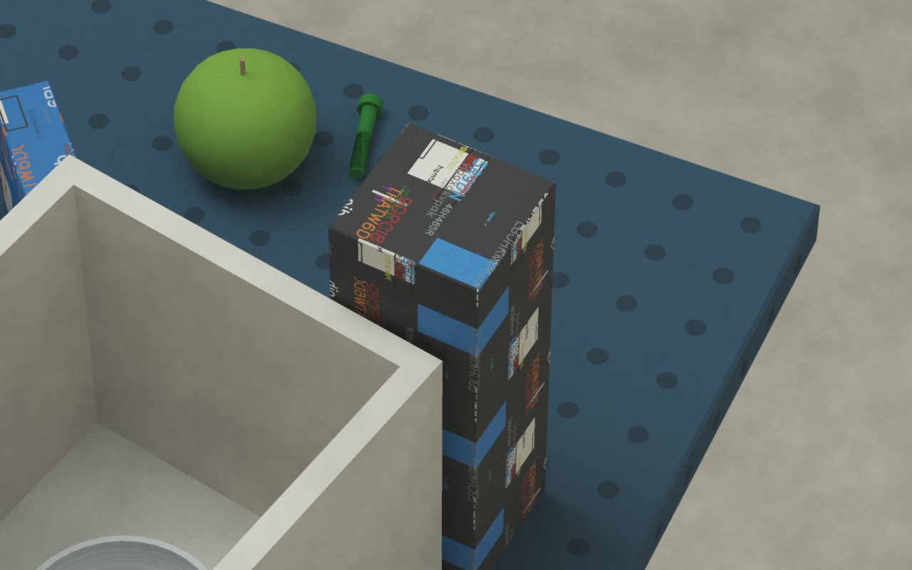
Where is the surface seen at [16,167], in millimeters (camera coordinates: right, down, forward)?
(-203, -54, 1879)

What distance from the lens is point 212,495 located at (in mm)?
1862

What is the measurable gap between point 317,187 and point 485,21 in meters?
1.205

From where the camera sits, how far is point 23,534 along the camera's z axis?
184.7 centimetres

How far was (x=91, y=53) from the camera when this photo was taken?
6.709 ft

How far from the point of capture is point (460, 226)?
5.538 feet

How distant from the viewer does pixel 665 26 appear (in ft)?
10.421

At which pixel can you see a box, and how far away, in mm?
[468,306], 1677 mm

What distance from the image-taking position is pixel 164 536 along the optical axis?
6.061 ft

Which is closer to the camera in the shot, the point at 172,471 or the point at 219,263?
the point at 219,263

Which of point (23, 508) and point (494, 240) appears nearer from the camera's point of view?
point (494, 240)

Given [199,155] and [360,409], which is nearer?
[360,409]

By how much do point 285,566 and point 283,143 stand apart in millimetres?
343

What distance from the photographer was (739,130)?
3106mm

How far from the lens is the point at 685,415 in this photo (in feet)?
6.225

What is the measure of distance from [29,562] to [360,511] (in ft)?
0.684

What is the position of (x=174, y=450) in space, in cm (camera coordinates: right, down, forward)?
(-12.9, 7.6, 186.2)

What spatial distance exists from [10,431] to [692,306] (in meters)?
0.340
